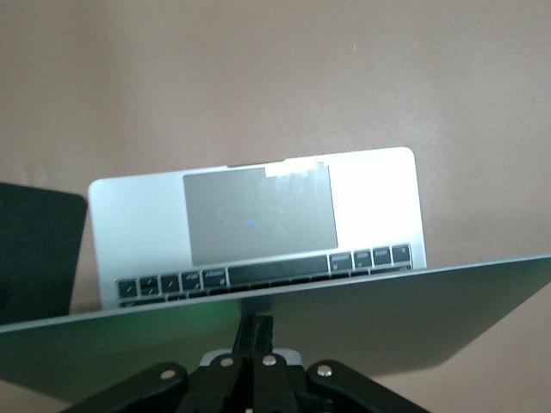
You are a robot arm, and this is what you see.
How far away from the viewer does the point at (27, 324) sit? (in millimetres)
151 mm.
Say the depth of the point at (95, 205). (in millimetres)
299 mm.
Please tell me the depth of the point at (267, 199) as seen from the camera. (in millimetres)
311 mm.
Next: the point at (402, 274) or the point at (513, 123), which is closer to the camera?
The point at (402, 274).
